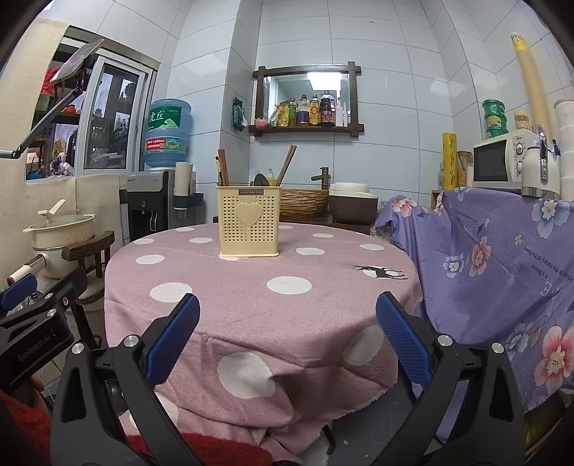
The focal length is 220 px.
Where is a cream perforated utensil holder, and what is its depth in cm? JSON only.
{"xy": [248, 225], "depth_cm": 46.8}
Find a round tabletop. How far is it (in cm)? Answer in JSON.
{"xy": [323, 301], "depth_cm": 29.6}
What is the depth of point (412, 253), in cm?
82.7
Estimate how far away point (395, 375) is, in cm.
28.4
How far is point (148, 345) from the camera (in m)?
0.063
